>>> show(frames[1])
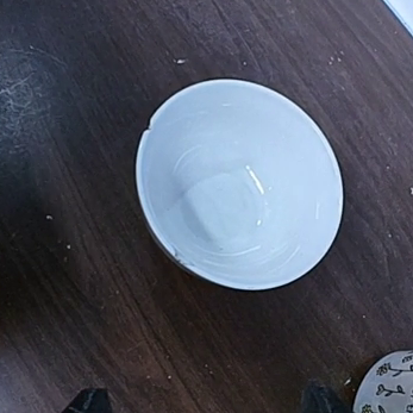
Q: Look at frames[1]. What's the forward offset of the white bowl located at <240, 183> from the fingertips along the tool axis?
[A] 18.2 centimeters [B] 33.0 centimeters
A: [A]
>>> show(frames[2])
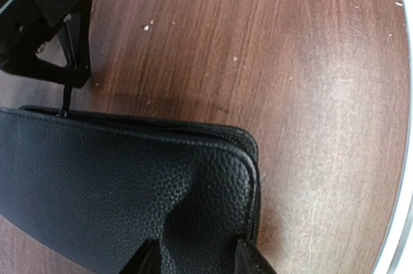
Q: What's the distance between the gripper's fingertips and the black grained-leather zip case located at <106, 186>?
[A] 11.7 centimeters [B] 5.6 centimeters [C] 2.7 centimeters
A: [B]
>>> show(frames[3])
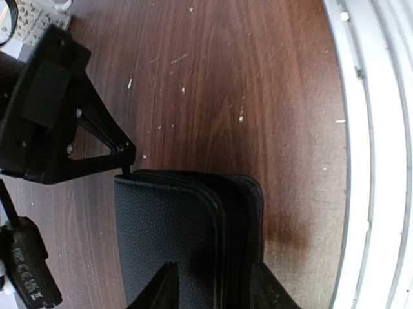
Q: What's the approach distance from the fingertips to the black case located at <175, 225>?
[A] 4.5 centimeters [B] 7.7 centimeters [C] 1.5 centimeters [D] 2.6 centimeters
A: [D]
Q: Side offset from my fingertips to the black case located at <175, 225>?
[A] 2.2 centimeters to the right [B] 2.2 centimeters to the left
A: [B]
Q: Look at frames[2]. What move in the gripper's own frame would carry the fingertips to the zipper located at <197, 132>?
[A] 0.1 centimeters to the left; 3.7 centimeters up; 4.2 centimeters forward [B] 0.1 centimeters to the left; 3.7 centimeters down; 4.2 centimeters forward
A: [A]
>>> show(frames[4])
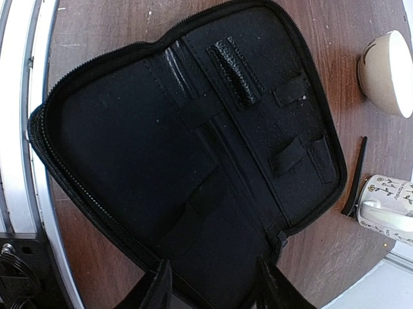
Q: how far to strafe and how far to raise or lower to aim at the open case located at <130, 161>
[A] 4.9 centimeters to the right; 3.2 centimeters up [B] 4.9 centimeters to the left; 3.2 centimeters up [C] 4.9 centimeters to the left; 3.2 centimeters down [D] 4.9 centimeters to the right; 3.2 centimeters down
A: [B]
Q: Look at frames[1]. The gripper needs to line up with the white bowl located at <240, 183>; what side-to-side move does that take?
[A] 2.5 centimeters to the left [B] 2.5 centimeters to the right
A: [B]
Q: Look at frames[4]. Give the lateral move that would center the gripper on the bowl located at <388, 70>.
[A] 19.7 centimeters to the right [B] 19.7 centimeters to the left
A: [A]
